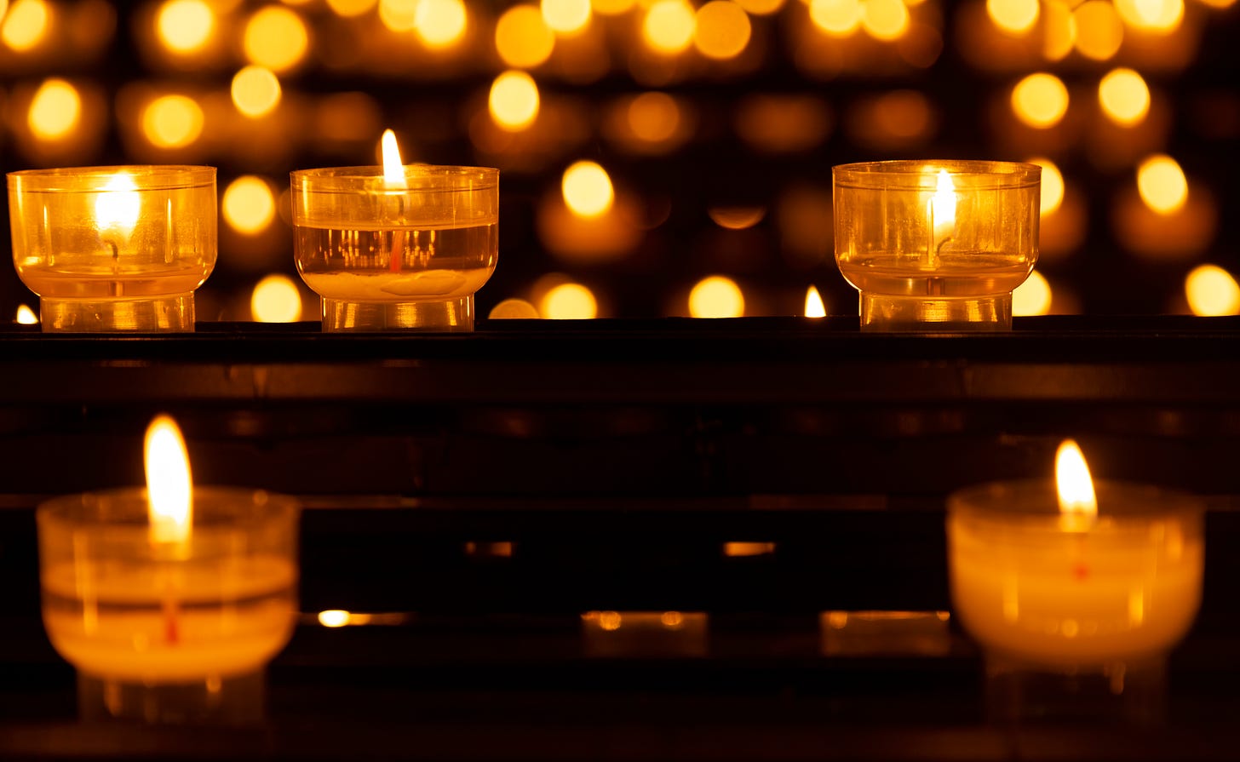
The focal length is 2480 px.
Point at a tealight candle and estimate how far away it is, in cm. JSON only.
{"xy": [169, 590], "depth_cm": 49.9}
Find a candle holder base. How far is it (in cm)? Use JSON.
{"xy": [175, 701], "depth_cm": 51.3}
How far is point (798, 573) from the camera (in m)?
0.606
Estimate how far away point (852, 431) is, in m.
0.628
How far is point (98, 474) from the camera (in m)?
0.633
